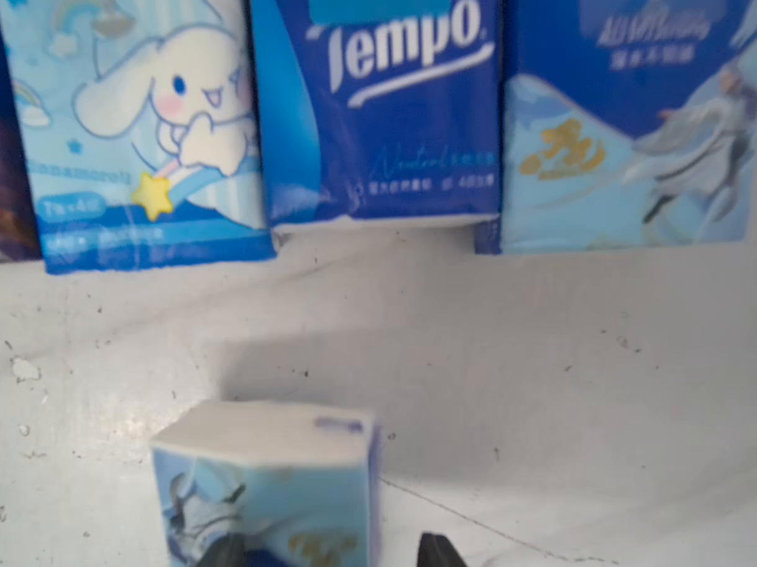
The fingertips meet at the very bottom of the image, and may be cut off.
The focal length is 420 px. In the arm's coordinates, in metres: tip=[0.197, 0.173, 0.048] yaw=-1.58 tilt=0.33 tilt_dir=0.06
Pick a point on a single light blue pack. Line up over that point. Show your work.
Single light blue pack: pixel (266, 490)
Where the gripper would land: (335, 560)
Gap right in the picture: about -0.015 m
Gap up in the picture: about 0.018 m
Picture right, in the arm's axes = (cos(yaw), sin(yaw)) = (cos(-1.58), sin(-1.58)) = (-0.009, -1.000)
Picture up, in the arm's axes = (-sin(yaw), cos(yaw)) = (1.000, -0.009)
Move = gap right * picture right + gap up * picture up = -0.015 * (-0.009, -1.000) + 0.018 * (1.000, -0.009) = (0.018, 0.015) m
Goal = tip + move = (0.197, 0.173) + (0.018, 0.015) = (0.215, 0.188) m
Distance to move = sqrt(0.018^2 + 0.015^2) = 0.023 m
Lined up to begin with (within 0.02 m)? 0.023 >= 0.02, so no
